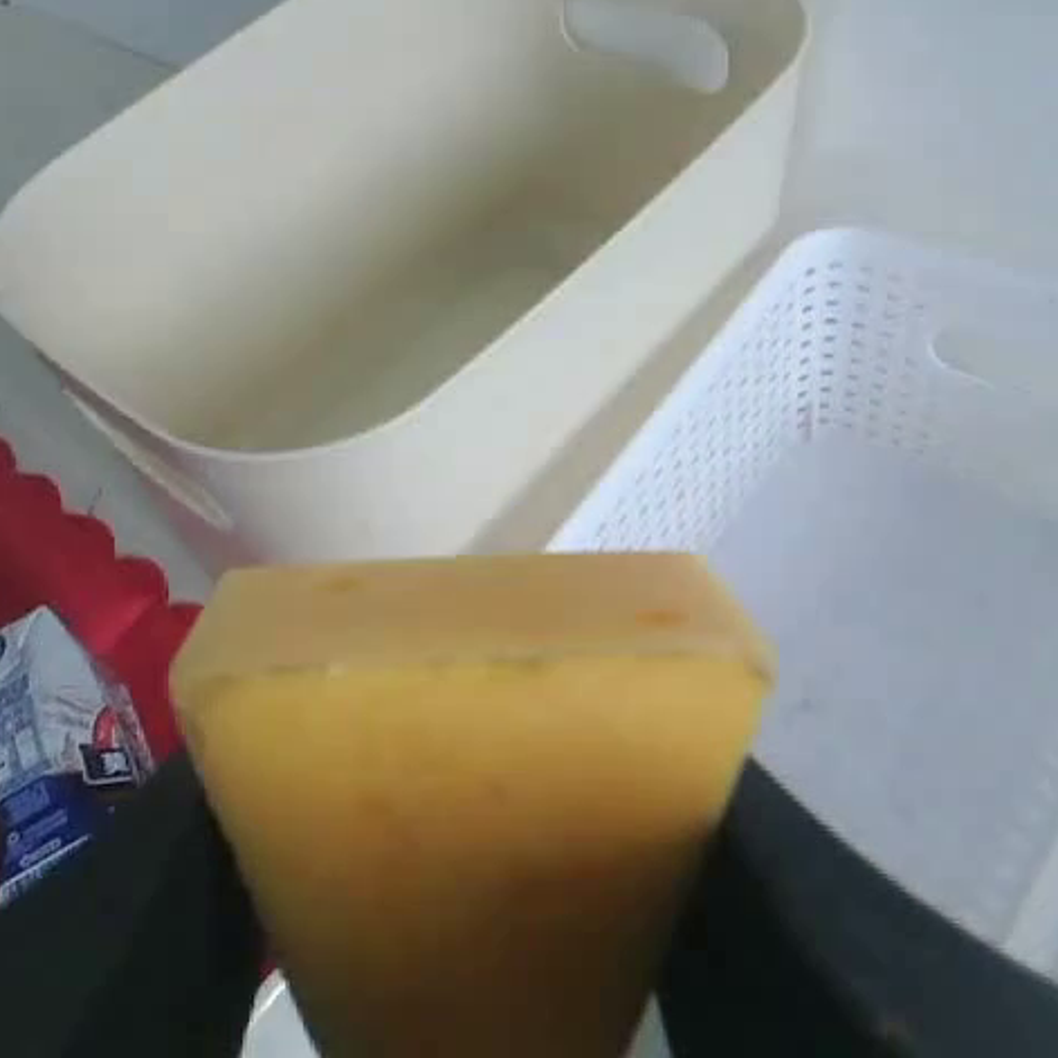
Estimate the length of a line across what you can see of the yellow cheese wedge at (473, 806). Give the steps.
True span ≈ 4.0 cm
Edge pixels: (214, 806), (722, 806)
Span in pixels = 722 − 214 = 508 px
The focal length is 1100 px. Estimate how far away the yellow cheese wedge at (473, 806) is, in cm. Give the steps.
Depth = focal length × true span / span in pixels = 1100 × 4.0 / 508 = 8.7 cm
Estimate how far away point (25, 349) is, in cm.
53.6
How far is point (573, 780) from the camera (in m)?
0.085
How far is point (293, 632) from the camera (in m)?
0.085
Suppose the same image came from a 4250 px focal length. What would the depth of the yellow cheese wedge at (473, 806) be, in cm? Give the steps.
Depth = focal length × true span / span in pixels = 4250 × 4.0 / 508 = 33.5 cm
